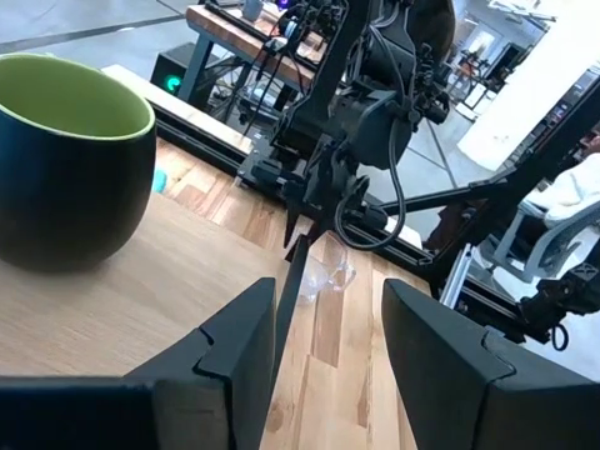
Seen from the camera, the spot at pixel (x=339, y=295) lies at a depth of 62.6 cm.
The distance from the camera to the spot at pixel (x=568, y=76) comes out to 435.9 cm.
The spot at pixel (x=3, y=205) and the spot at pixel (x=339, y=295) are 48.7 cm apart.
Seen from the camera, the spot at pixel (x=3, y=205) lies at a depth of 20.4 cm.
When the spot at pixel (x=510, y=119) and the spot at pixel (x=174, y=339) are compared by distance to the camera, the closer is the spot at pixel (x=174, y=339).
